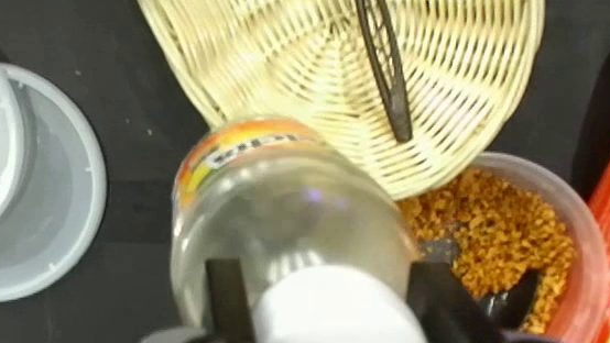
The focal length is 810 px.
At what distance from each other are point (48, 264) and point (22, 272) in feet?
0.05

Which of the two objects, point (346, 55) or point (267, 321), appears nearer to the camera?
point (267, 321)

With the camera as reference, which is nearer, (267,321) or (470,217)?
(267,321)

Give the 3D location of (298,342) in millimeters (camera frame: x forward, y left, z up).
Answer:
(138, 1, -29)

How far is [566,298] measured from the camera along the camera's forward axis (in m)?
0.39

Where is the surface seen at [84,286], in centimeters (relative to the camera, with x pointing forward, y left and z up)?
(39.4, 11.1, -5.8)

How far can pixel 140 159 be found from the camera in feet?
1.28

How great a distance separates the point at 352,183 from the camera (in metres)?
0.19

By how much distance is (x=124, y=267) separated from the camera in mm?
395

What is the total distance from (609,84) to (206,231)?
11.39 inches

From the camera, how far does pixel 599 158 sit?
412mm

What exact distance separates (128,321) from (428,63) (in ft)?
0.63

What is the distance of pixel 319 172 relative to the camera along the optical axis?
187 millimetres

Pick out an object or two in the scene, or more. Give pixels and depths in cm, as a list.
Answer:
- orange-labelled bottle (294, 218): 17.1 cm

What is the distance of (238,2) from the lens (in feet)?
1.25

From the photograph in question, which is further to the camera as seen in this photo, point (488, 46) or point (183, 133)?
point (183, 133)

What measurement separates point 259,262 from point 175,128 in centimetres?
23.9

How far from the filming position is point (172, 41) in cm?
33.1
